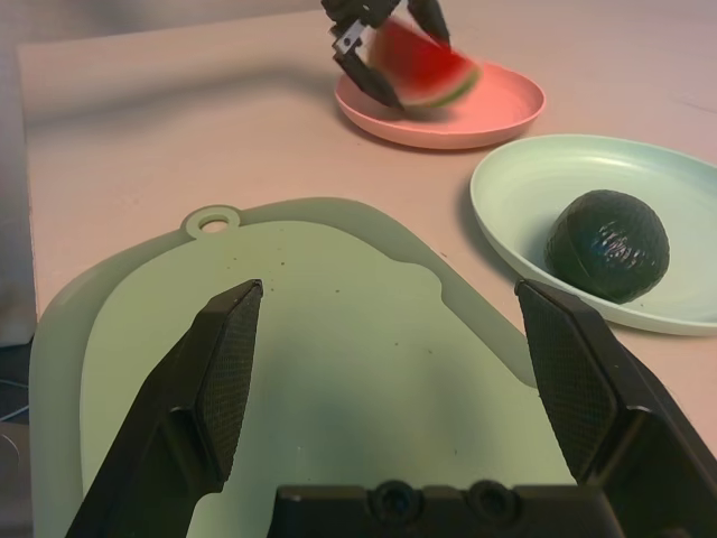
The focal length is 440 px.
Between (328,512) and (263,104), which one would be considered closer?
(328,512)

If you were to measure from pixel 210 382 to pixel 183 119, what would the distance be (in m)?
0.37

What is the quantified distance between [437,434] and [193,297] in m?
0.14

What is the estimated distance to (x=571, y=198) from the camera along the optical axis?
0.30 m

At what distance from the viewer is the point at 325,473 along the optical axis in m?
0.17

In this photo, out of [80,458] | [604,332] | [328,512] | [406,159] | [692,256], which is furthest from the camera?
[406,159]

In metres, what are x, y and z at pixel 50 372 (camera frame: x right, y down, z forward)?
(-0.134, 0.046, 0.195)

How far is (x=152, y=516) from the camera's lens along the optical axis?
7.1cm

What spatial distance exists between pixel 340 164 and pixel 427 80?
11.8 centimetres

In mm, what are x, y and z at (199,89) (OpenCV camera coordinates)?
(-154, -181, 442)

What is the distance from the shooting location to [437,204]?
304 mm

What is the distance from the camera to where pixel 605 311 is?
215mm

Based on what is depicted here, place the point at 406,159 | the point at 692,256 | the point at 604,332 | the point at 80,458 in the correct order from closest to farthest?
the point at 604,332 < the point at 80,458 < the point at 692,256 < the point at 406,159

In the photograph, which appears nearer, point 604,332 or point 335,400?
point 604,332

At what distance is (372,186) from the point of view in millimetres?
320

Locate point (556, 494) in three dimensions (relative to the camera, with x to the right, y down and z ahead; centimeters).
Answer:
(2.9, 3.2, 6.2)

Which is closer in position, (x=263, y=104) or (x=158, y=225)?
(x=158, y=225)

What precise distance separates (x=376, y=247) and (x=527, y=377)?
0.11 metres

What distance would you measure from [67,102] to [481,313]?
0.42 metres

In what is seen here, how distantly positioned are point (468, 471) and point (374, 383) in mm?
52

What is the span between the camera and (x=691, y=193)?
29.9 centimetres

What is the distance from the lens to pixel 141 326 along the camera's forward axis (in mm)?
215

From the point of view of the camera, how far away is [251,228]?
268 mm
